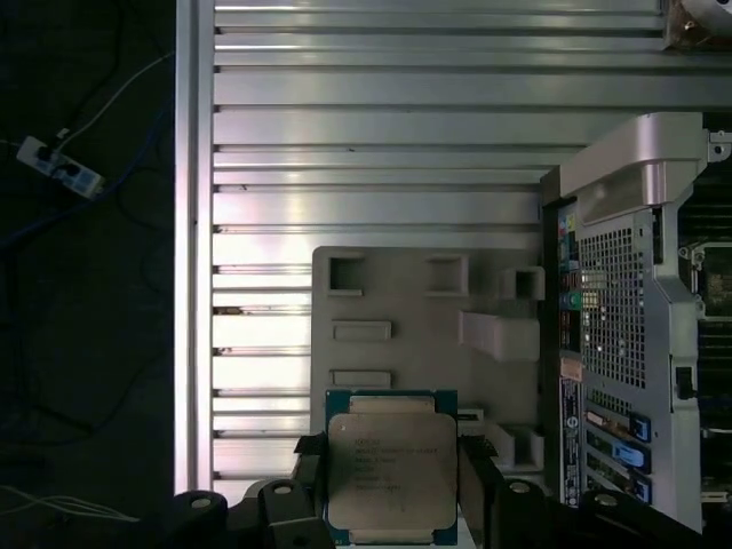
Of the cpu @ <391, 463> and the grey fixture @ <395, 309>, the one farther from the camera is the grey fixture.
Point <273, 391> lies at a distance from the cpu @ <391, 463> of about 312 mm.
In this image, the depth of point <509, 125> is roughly 447 mm.
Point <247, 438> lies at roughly 435 mm from the camera.
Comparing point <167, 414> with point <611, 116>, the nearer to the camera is point <611, 116>.
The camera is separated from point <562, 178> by 386 mm.
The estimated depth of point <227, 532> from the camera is 96 mm.
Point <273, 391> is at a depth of 437 mm.
